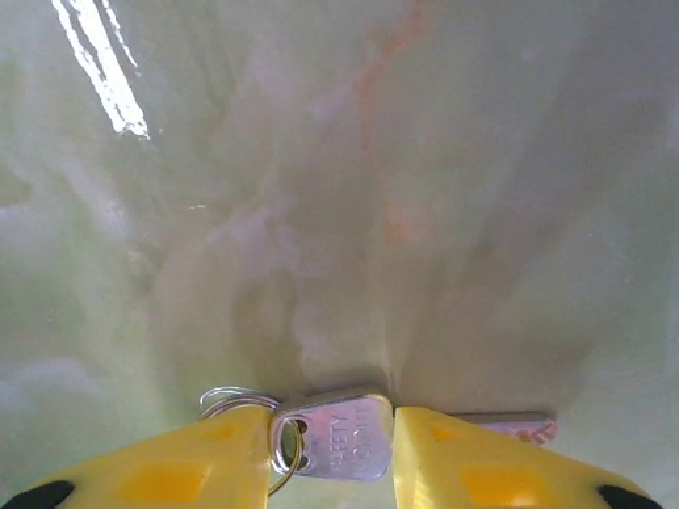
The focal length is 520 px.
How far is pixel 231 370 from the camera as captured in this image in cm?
9.0

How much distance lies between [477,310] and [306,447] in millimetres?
40

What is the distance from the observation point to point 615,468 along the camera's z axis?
0.344 ft

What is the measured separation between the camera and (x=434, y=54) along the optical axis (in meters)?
0.067

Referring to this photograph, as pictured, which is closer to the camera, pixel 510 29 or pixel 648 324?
pixel 510 29

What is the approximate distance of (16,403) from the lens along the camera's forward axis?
0.303 feet

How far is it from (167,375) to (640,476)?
3.75 inches

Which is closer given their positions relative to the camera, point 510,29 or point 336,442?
point 510,29

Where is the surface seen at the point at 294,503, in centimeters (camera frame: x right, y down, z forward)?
(-0.9, 5.1, 10.7)

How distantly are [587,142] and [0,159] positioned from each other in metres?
0.084

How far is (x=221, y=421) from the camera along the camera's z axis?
0.083 meters

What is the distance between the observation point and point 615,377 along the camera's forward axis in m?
0.094

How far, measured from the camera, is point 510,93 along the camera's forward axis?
0.229 ft

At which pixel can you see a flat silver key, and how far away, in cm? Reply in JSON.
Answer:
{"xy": [346, 430], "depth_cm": 9.4}

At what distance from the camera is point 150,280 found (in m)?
0.081

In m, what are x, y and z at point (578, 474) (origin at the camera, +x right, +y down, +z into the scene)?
(0.031, 0.028, 0.067)

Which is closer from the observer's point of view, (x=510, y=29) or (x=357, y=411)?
(x=510, y=29)

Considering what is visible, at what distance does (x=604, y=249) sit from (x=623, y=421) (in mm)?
39
